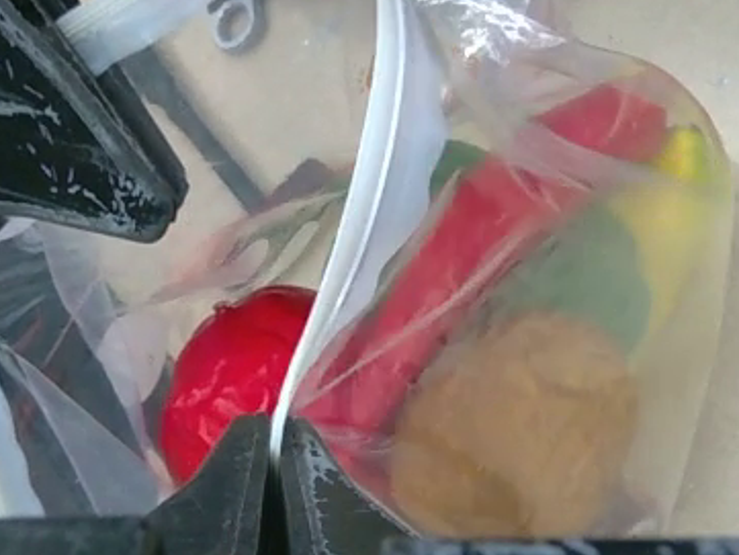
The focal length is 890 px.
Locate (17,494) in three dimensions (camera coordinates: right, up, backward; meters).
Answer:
(-0.074, -0.045, -0.182)

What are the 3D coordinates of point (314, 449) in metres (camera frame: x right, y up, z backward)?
(-0.008, -0.022, -0.119)

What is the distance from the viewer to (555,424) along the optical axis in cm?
19.6

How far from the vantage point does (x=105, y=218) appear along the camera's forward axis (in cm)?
17.5

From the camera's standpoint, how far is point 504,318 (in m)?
0.19

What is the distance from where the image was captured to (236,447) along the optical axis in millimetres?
119

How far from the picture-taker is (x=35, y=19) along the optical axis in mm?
150

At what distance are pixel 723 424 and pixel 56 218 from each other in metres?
0.24

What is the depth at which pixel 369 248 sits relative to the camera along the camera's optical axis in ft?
0.46

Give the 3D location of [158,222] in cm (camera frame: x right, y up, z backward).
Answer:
(-4.3, 1.1, -17.8)

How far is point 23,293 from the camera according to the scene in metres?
0.20

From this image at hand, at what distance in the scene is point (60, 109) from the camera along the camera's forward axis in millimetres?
160

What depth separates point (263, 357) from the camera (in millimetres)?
207

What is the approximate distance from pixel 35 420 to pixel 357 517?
0.13 metres

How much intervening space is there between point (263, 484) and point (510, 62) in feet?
0.34
